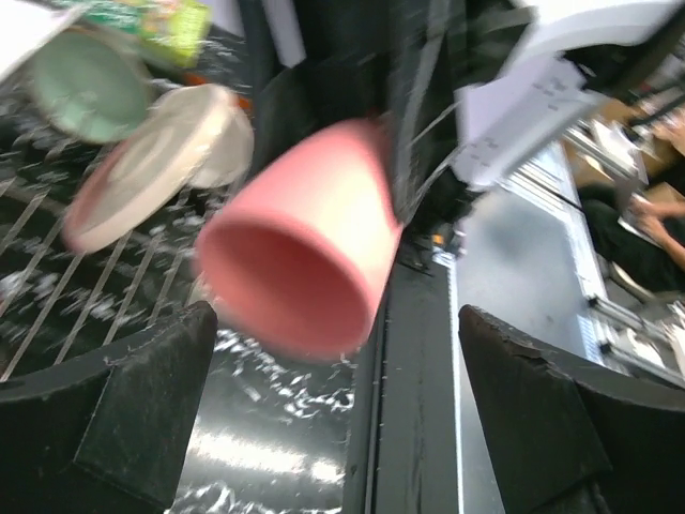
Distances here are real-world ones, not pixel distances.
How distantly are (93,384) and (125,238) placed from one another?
0.455 meters

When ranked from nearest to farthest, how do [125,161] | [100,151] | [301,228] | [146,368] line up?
[146,368] < [301,228] < [125,161] < [100,151]

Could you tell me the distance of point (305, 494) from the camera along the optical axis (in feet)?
1.446

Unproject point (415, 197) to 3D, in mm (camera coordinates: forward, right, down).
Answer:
(200, 34, -30)

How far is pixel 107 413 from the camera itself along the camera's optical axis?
0.080m

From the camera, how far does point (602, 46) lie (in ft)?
1.440

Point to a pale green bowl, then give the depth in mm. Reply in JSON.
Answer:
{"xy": [91, 81], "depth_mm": 457}

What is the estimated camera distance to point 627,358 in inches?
33.06

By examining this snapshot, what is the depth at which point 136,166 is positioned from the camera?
14.97 inches

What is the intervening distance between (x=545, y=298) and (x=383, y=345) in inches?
16.94

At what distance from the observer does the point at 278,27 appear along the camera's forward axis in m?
0.214

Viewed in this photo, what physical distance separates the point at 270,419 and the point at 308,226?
375 millimetres

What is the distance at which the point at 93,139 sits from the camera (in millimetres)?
485

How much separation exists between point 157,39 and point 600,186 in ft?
6.893

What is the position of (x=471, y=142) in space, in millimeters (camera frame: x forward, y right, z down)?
(588, 180, -167)

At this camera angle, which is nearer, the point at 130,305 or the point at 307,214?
the point at 307,214

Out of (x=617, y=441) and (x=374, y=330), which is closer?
(x=617, y=441)

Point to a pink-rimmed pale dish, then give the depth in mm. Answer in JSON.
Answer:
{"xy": [150, 171], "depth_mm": 344}

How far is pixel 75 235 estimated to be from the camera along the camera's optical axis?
0.359 meters
